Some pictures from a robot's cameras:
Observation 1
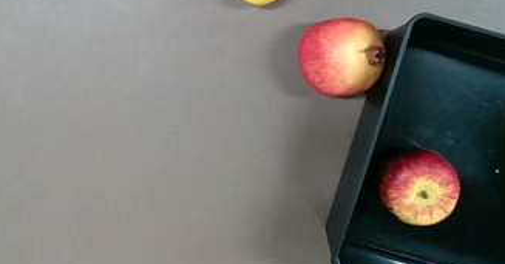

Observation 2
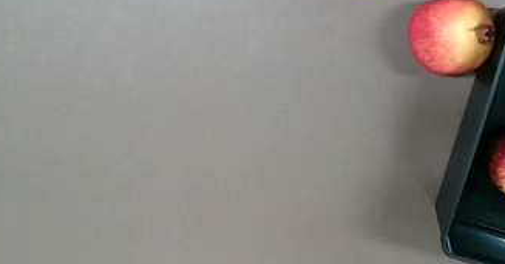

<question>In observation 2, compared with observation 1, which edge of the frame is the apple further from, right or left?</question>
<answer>left</answer>
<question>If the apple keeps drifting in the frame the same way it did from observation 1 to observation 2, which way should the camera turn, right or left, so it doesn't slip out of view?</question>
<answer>right</answer>
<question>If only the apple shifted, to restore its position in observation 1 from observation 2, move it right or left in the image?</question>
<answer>left</answer>
